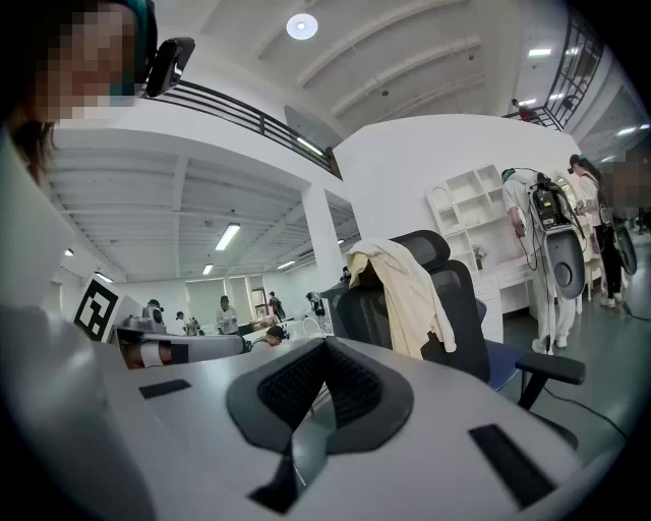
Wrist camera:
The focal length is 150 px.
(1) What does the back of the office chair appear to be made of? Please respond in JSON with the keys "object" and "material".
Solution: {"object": "office chair back", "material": "mesh fabric"}
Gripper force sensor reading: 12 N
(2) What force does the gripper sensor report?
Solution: It reports 12 N.
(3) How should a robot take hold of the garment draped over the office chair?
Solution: It should pinch a fold of the fabric gently and lift it slowly so that it does not snag on the chair.
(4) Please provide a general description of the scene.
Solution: The photograph shows a large, bright indoor space with white walls, a high ceiling and an upper level with dark railings. An office chair with a garment draped over it stands near the centre, beside white shelving. Several people are present in the room, some of them wearing caps and carrying equipment on their backs.
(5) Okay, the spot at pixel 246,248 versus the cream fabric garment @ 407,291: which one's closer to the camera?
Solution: The cream fabric garment @ 407,291.
